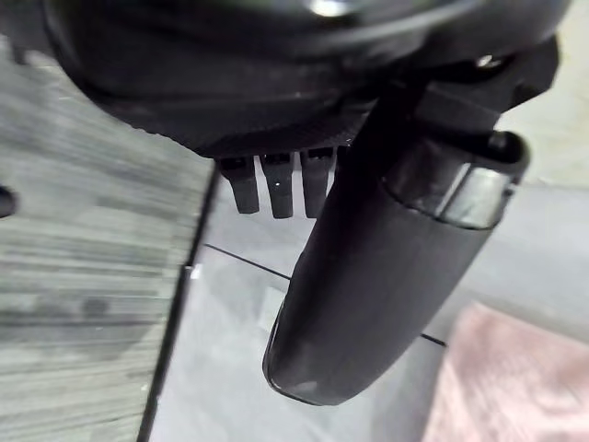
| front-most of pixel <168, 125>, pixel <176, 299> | Pixel <168, 125>. |
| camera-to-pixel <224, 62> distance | 0.049 m. |
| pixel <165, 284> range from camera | 0.800 m. |
